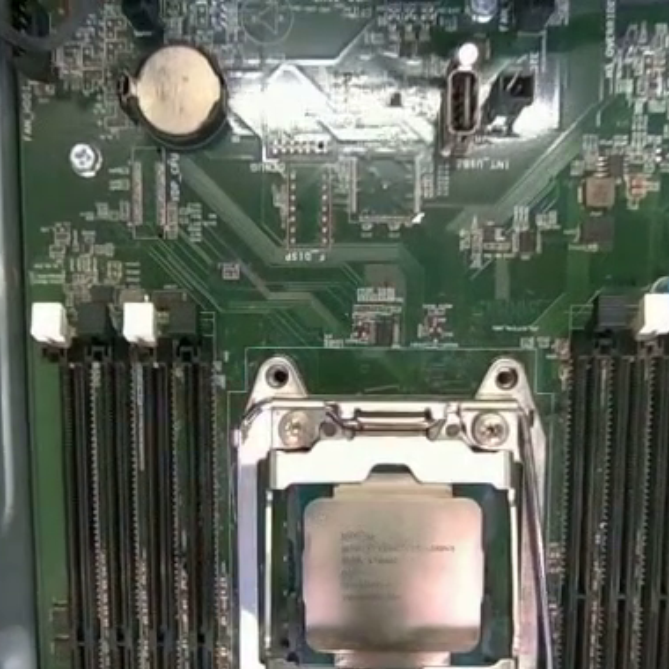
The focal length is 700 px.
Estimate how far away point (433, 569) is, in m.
0.168
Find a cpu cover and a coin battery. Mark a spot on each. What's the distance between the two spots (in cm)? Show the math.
Cpu cover: pixel (275, 583), depth: about 17.6 cm
Coin battery: pixel (176, 88), depth: about 16.0 cm
Gap in the image plane: about 11.9 cm
Depth gap = 17.6 - 16.0 = 1.6 cm
Distance = sqrt(gap in the image plane^2 + depth gap^2) = sqrt(11.9^2 + 1.6^2) = 12.0 cm
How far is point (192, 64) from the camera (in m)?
0.160
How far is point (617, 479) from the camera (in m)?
0.171
